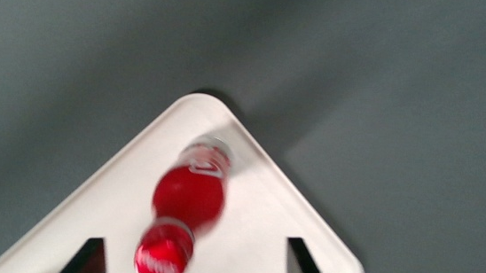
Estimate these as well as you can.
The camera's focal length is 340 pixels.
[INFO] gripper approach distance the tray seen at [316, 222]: 18.2 cm.
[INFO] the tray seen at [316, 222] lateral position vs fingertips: Right by 11.2 cm.
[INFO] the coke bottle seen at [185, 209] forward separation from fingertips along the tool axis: 5.1 cm.
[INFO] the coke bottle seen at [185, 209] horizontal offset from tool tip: Left by 0.7 cm.
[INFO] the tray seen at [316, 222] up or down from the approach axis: Down.
